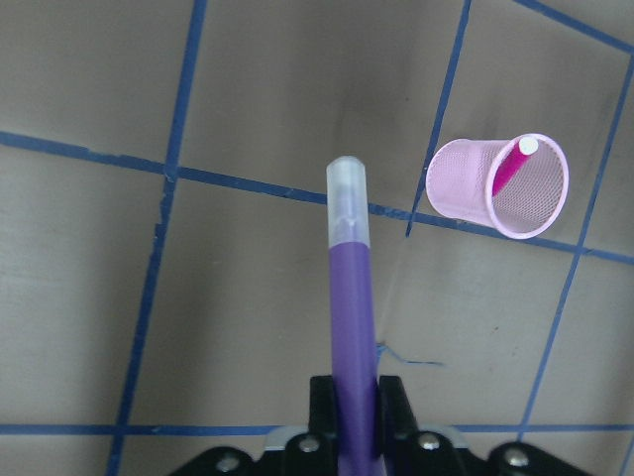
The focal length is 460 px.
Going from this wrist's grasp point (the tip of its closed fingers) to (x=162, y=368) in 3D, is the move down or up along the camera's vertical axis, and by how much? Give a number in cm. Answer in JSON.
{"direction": "down", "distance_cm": 6.0}

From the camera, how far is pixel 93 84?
353 mm

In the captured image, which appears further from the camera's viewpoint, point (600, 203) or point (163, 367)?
point (600, 203)

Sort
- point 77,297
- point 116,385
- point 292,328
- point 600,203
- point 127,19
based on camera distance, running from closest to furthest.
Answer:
point 127,19 < point 77,297 < point 116,385 < point 292,328 < point 600,203

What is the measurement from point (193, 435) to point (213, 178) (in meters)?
0.25

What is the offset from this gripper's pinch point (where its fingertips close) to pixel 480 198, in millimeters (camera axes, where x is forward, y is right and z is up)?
(233, 126, 93)

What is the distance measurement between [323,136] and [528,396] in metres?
0.43

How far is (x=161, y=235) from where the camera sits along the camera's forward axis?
1.292ft

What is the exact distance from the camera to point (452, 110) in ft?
1.53

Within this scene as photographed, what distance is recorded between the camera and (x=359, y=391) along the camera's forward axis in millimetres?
145

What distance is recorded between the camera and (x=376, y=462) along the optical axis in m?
0.11

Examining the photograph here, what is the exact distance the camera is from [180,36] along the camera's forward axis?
367mm

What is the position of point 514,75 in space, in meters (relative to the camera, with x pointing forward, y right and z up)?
(0.485, 0.206, 0.173)

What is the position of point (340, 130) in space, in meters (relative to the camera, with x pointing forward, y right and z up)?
(0.430, 0.019, 0.102)

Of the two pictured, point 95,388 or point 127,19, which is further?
point 95,388

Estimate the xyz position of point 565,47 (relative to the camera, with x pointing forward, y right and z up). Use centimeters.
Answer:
(50.1, 26.8, 21.1)

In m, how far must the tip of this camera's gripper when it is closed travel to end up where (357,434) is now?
0.04

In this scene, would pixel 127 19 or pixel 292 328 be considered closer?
pixel 127 19

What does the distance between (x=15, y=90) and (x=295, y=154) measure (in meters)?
0.22

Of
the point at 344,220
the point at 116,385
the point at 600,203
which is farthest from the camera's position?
the point at 600,203

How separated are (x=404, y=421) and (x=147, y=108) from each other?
0.33 m

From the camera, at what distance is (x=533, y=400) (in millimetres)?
599

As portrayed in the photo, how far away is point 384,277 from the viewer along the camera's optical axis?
0.48m

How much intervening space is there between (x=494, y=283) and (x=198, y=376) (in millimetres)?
342

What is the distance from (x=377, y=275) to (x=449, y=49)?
235 mm

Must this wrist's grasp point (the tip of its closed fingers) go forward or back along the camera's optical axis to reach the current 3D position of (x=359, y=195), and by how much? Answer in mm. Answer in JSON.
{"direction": "forward", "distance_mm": 22}

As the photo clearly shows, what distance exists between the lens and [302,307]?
1.492 feet
